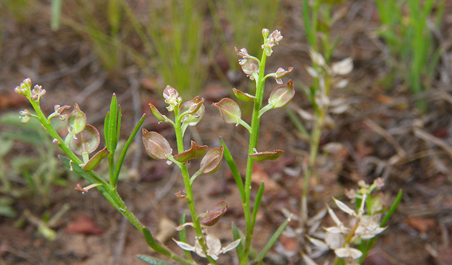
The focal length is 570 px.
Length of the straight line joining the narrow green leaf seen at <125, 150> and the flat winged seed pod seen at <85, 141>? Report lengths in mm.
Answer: approx 7mm
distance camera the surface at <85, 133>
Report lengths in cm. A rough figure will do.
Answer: Somewhere near 10cm.
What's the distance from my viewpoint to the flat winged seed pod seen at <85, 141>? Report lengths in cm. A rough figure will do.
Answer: The camera is 10cm from the flat winged seed pod seen at <85, 141>.
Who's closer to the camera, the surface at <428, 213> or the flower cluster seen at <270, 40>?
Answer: The flower cluster seen at <270, 40> is closest.
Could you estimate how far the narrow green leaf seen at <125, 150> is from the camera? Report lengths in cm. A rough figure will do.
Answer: 10cm or so.
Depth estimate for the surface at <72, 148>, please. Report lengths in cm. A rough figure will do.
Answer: About 10cm from the camera.
